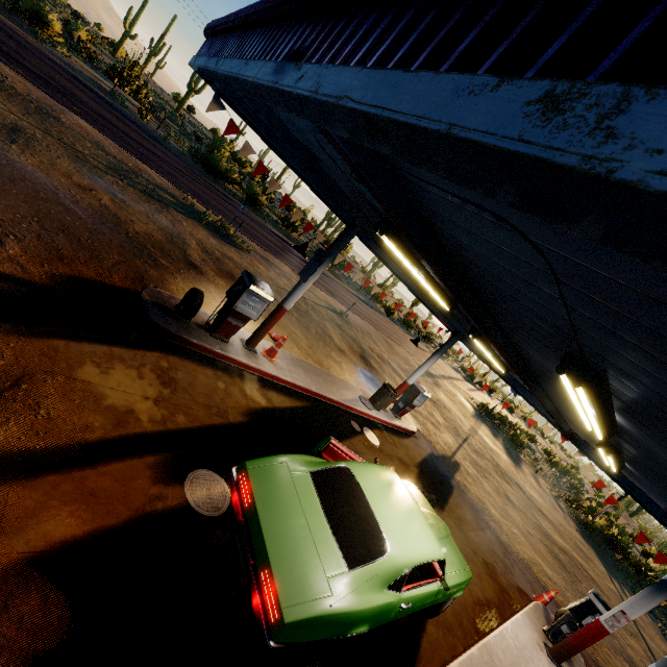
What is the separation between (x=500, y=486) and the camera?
1738 centimetres

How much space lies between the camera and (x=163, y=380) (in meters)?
5.45

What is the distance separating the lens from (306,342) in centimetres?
1234

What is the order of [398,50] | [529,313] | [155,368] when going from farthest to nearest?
1. [155,368]
2. [529,313]
3. [398,50]

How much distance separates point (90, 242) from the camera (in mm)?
6996

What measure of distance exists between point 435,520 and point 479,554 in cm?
449

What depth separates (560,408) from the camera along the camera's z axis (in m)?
8.17

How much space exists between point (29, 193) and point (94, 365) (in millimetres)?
4721

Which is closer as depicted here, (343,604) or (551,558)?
(343,604)

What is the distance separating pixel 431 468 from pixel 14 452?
38.0 ft

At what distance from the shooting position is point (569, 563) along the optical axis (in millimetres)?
15617

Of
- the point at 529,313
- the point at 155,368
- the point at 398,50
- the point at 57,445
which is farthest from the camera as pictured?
the point at 155,368

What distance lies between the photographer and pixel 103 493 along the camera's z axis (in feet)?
11.6

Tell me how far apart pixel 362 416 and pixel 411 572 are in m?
5.42

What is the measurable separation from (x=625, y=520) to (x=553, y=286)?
11.7m

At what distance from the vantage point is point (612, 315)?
1856mm

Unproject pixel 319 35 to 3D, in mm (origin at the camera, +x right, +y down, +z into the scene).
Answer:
(-90, -1908, 2139)

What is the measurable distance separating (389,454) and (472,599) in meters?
3.76

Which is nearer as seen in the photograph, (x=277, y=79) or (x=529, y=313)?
(x=277, y=79)

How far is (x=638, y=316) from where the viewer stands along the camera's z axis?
164cm

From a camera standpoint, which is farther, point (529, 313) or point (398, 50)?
point (529, 313)

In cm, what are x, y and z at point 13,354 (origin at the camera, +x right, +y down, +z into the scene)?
(-386, 26, 402)

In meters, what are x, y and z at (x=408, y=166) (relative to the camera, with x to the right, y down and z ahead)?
(0.55, -1.24, 2.47)
